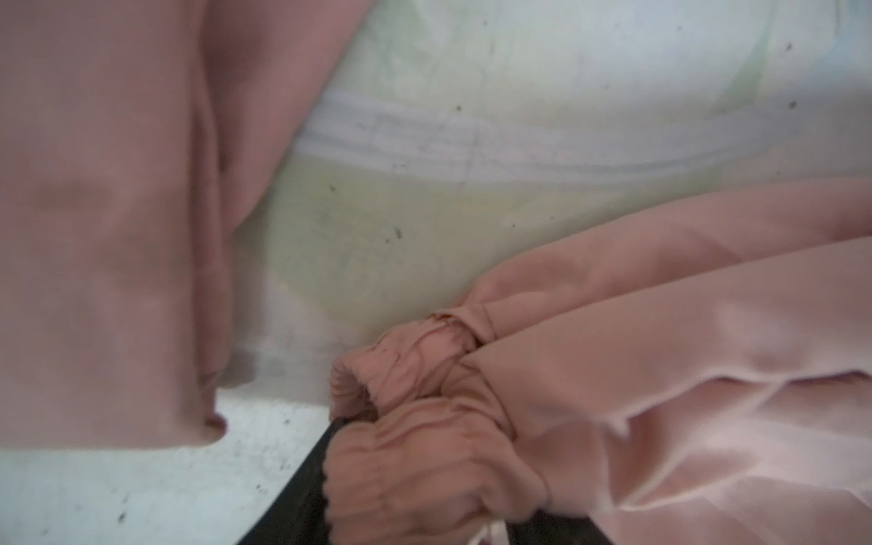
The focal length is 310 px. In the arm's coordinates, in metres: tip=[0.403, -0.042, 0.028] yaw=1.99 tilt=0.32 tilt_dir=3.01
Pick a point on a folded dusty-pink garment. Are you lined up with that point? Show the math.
Folded dusty-pink garment: at (103, 212)
Where the gripper would land: (414, 403)
Offset right in the image ≈ -0.061 m
Offset up in the image ≈ 0.065 m
Image right, in the arm's axes = (cos(yaw), sin(yaw)) = (cos(1.99), sin(1.99)) = (-0.407, 0.913)
Image up, in the arm's axes = (-sin(yaw), cos(yaw)) = (-0.913, -0.407)
Move = offset right × image right + offset up × image up = -0.061 × (-0.407, 0.913) + 0.065 × (-0.913, -0.407) = (-0.035, -0.082) m
New position = tip + move = (0.403, -0.042) + (-0.035, -0.082) = (0.368, -0.124) m
Distance to move = √((-0.035)² + (-0.082)²) = 0.089 m
Lined up (within 0.02 m)? 0.089 ≥ 0.02, so no
